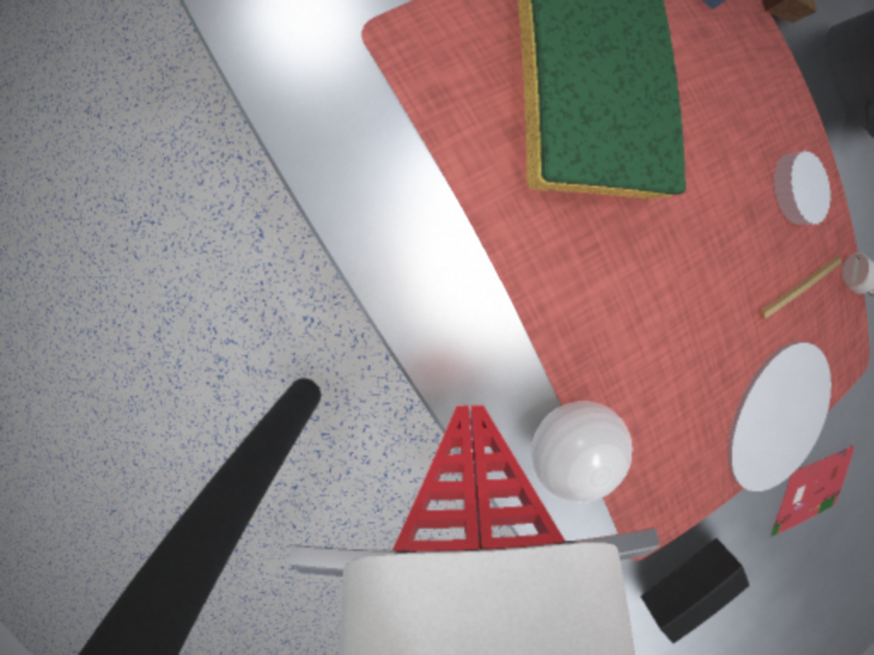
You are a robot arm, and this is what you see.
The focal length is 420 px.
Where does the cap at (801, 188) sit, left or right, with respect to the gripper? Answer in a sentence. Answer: For the cap at (801, 188), it's right.
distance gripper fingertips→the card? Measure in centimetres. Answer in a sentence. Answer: It measures 28.1 cm.
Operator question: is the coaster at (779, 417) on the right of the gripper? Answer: Yes
